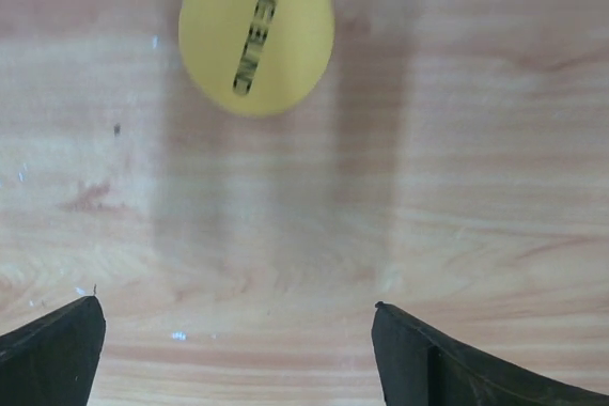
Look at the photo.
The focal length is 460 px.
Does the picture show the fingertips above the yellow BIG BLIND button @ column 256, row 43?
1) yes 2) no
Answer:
2)
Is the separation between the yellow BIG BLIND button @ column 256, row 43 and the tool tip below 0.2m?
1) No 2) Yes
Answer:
2)
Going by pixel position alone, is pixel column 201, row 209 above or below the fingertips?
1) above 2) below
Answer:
1)
